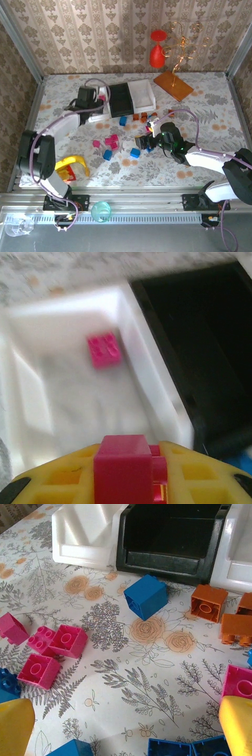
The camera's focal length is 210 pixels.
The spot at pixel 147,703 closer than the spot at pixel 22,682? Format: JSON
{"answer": true}
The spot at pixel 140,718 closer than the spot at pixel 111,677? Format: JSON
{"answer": true}
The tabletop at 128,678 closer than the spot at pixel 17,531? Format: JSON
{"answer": true}
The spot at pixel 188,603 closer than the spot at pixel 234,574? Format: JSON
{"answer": false}
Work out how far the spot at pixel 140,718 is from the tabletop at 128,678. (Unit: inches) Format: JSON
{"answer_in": 1.6}
